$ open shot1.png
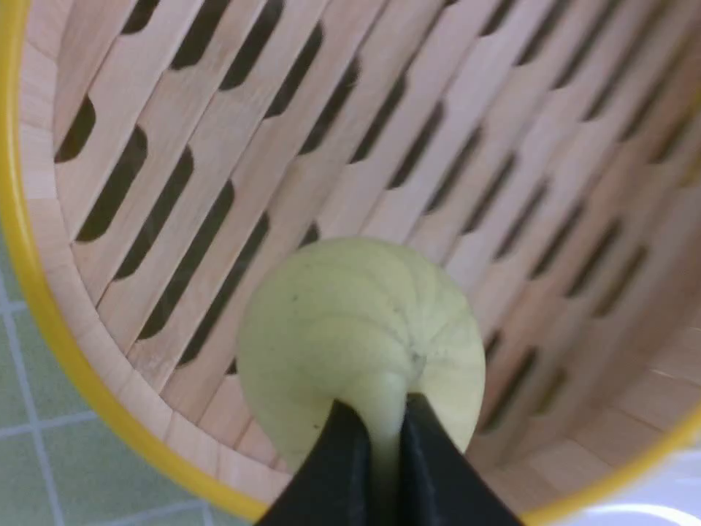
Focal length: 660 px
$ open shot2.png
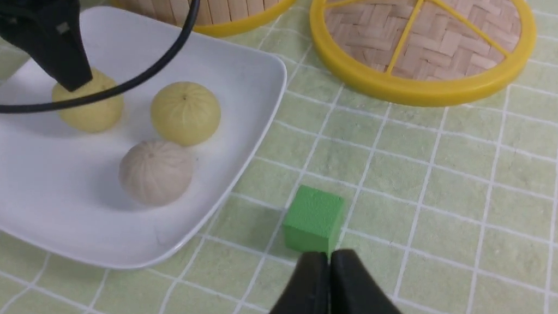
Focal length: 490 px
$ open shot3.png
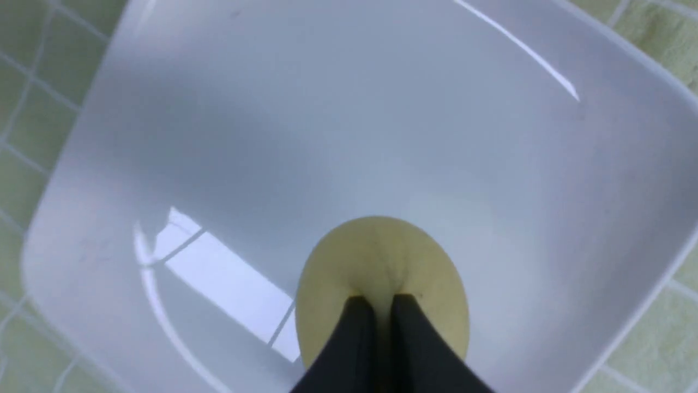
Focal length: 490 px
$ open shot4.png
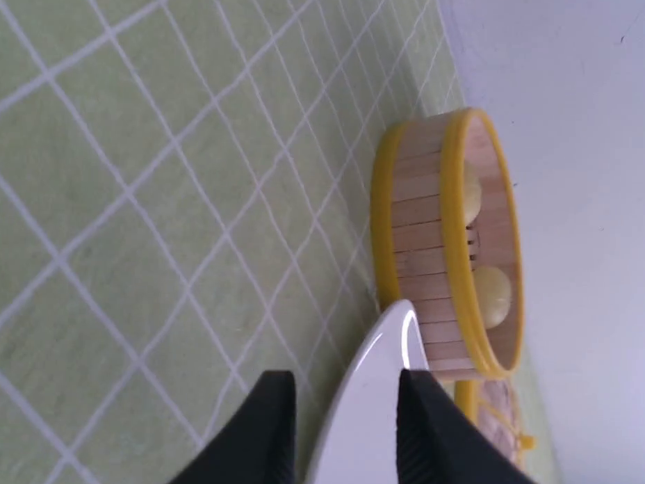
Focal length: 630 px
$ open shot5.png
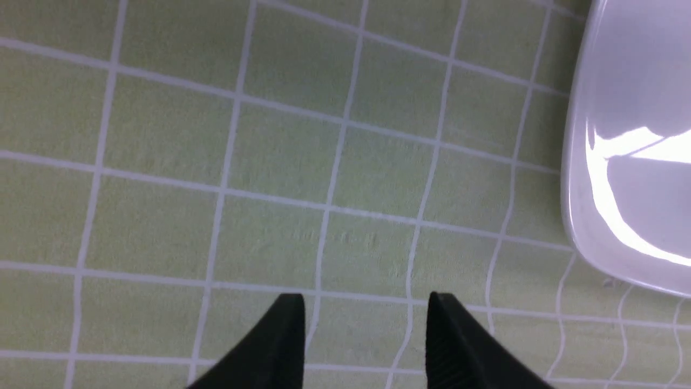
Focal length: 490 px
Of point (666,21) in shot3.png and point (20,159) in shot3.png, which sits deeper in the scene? Point (20,159) in shot3.png.
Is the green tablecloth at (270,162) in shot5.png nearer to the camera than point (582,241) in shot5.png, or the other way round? The green tablecloth at (270,162) in shot5.png.
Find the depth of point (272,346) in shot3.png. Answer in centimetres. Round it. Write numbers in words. Twenty-five centimetres.
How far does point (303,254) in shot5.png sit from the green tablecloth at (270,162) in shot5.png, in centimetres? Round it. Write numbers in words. Five centimetres.
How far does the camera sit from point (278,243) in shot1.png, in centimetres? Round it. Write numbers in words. Eighteen centimetres.
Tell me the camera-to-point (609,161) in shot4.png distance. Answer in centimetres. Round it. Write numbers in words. Seventy-eight centimetres.
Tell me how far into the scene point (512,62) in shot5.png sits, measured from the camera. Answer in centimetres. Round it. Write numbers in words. Twenty-five centimetres.
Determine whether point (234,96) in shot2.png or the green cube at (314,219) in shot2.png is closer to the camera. The green cube at (314,219) in shot2.png.
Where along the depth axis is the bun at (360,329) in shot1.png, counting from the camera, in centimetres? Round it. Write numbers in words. Thirteen centimetres.
